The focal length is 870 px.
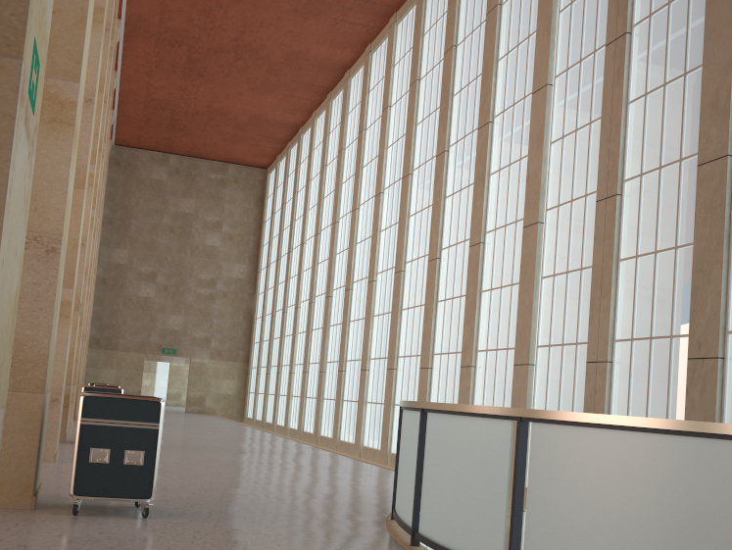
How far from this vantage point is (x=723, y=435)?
6.48 m

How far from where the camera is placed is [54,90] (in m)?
11.6

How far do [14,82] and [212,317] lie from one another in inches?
2149

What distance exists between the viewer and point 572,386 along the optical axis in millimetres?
19177

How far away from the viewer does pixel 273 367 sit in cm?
5148

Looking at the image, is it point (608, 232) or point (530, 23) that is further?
point (530, 23)

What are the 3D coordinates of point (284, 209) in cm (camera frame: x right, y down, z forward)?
(-500, -401, 5359)

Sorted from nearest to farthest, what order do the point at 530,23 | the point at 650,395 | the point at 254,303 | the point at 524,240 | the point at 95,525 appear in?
the point at 95,525 < the point at 650,395 < the point at 524,240 < the point at 530,23 < the point at 254,303

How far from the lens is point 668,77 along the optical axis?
17.3 meters

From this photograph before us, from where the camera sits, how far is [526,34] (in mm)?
23829

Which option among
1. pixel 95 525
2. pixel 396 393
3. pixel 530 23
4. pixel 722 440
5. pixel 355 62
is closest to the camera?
pixel 722 440

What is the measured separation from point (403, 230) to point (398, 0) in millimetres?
9646

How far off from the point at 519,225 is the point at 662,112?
601cm

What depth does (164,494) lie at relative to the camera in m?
13.4

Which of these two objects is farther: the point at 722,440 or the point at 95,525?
the point at 95,525

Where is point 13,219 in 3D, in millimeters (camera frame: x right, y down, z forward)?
(-2213, -348, 5453)

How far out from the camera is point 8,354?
600 cm

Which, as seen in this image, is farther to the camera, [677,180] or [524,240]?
[524,240]

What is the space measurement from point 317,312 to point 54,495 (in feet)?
99.7

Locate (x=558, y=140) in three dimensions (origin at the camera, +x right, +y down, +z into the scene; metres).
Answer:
(4.65, -3.24, 21.29)

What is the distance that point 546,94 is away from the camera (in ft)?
72.0

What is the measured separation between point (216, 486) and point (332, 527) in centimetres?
436

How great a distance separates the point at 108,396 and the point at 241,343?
48.8 meters
